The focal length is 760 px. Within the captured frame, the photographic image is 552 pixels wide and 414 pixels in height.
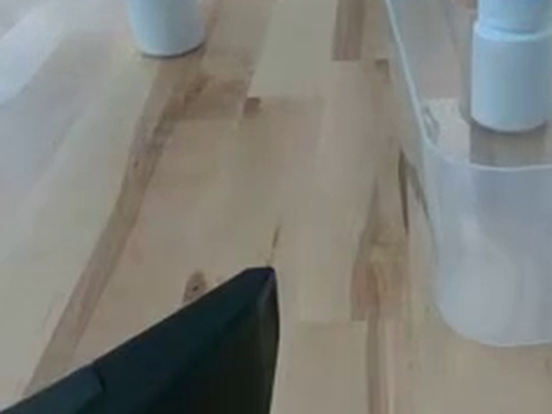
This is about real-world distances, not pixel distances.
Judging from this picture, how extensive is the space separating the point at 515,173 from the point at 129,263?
18.4cm

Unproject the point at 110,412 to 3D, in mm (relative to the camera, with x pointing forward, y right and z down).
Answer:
(69, -14, 18)

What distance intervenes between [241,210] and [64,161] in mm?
111

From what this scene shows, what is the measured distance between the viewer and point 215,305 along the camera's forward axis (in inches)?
3.68

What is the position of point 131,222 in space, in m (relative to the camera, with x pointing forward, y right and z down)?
(0.371, -0.065, 0.007)

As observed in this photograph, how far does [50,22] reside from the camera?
0.586 m

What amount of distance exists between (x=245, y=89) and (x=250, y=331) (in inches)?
15.27

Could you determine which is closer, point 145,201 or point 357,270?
point 357,270

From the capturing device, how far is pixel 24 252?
35.8 cm

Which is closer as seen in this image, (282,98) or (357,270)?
(357,270)

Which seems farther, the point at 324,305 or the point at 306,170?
the point at 306,170

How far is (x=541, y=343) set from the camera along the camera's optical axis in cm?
27.7

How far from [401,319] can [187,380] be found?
0.229m

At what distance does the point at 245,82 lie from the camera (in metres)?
0.479

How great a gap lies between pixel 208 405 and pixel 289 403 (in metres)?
0.198

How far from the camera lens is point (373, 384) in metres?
0.273

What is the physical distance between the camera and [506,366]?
10.65 inches

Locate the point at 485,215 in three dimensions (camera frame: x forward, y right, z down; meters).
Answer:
(0.243, 0.070, 0.003)

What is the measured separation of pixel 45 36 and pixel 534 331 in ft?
1.393

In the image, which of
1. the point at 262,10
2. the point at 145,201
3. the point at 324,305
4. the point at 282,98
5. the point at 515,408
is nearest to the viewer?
the point at 515,408

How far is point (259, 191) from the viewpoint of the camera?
1.244 ft

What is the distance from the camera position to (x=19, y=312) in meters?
0.326

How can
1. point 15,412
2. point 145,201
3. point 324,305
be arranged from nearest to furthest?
point 15,412, point 324,305, point 145,201
